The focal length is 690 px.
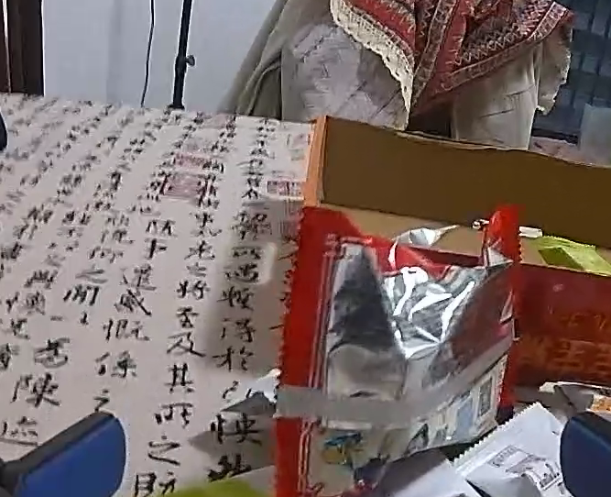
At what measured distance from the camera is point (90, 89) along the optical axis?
1.706m

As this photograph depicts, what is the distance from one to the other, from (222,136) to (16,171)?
0.222m

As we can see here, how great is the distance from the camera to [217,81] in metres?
1.859

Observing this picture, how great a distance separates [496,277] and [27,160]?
43.8cm

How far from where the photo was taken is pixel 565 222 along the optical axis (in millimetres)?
532

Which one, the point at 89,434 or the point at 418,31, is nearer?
the point at 89,434

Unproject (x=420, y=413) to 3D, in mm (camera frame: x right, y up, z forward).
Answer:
(35, -50, 204)

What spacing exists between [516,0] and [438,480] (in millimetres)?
1199

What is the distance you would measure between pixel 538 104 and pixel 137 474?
1.354 m

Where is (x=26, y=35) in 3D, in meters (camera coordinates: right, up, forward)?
(-0.499, 0.375, 1.105)

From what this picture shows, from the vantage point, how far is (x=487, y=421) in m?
0.269

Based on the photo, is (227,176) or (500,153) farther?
(227,176)

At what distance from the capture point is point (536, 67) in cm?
132.0

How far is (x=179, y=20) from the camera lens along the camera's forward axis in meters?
1.759

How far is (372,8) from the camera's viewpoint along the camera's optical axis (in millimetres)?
1199

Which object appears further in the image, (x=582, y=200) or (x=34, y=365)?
(x=582, y=200)

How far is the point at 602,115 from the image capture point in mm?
3506

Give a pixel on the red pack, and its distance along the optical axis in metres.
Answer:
[397, 355], 0.193 metres
